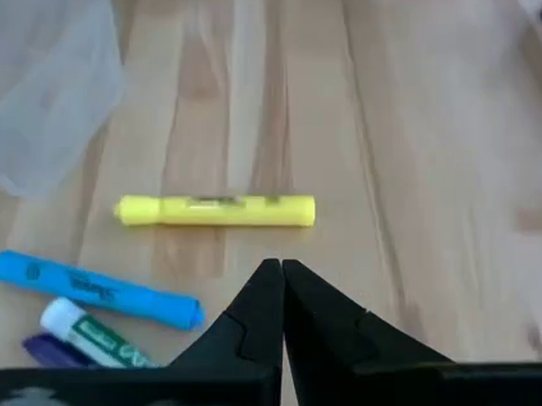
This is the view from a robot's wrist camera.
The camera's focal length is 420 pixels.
The surface at (x=154, y=41) and the surface at (x=437, y=146) are 9.5 inches apart.
The estimated depth of the surface at (x=154, y=41) from the camera is 13.7 inches.
The photo places the surface at (x=316, y=202) at a depth of 10.7 inches.
The Euclidean distance from the surface at (x=494, y=344) to the surface at (x=221, y=105) measures 9.1 inches.
The photo places the surface at (x=437, y=146) at a depth of 11.8 inches.
Between the surface at (x=494, y=344) and the surface at (x=221, y=105), the more distant from the lens is the surface at (x=221, y=105).
The z-distance from the camera to the surface at (x=223, y=42) is 13.8 inches.
The distance from the camera to the surface at (x=515, y=67) comes out to 13.7 inches.
